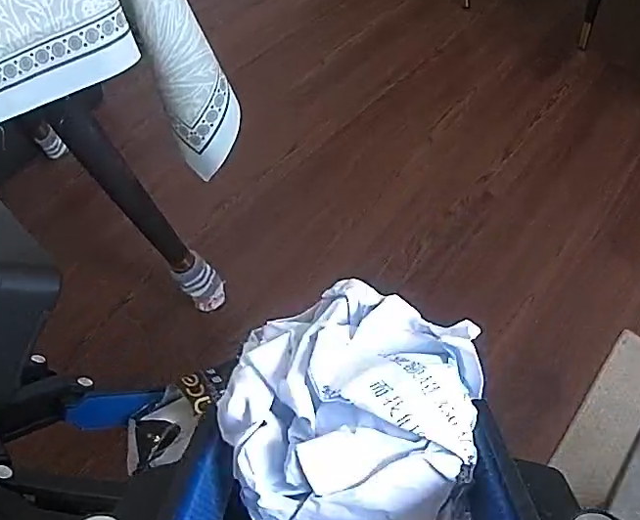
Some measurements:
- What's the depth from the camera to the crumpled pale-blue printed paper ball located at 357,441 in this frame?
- 9.7 cm
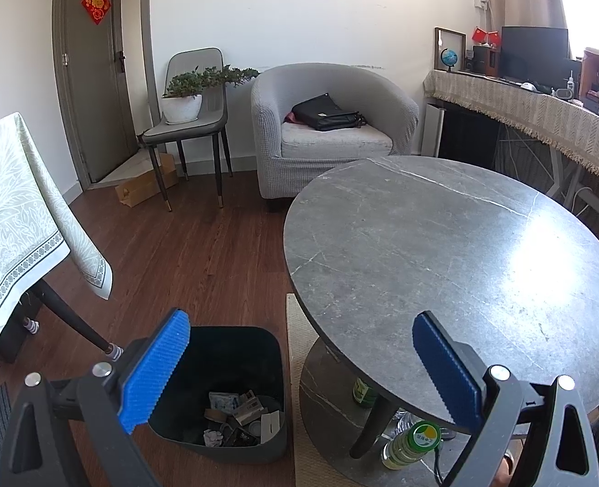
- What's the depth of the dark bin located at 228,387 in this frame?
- 60.2 cm
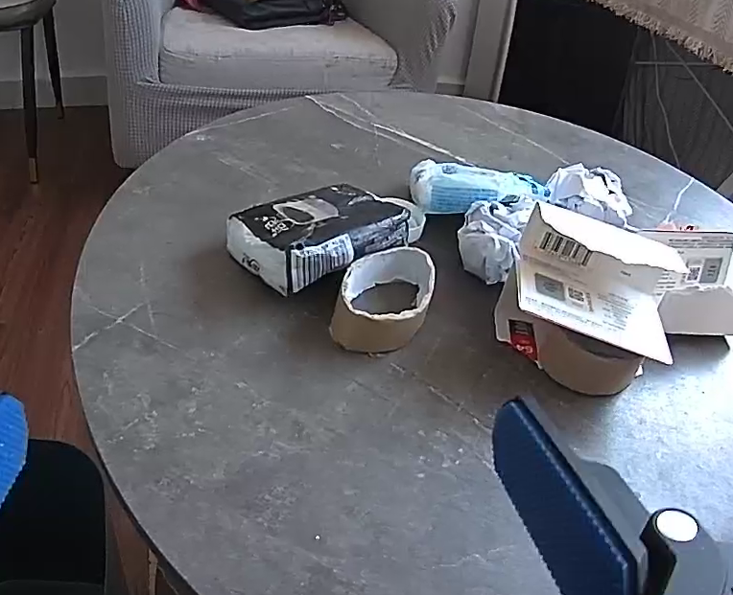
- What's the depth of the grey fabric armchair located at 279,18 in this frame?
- 116.1 cm
